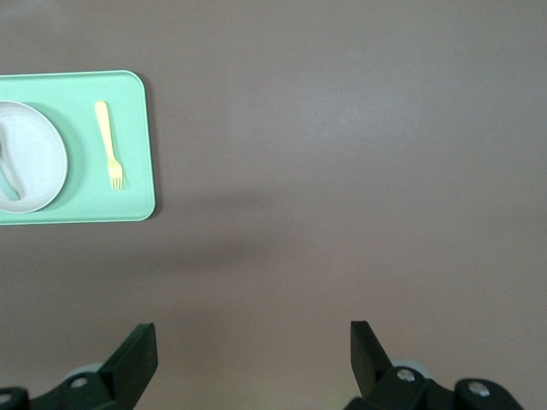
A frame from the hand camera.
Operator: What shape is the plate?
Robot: The plate is round.
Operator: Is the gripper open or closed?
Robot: The gripper is open.
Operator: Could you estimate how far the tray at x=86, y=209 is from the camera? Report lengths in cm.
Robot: 61.4 cm
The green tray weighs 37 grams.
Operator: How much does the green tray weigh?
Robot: The green tray weighs 37 grams.
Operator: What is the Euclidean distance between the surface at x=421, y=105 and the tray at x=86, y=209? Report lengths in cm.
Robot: 63.5 cm
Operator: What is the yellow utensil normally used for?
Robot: It is normally used for picking up and eating food.
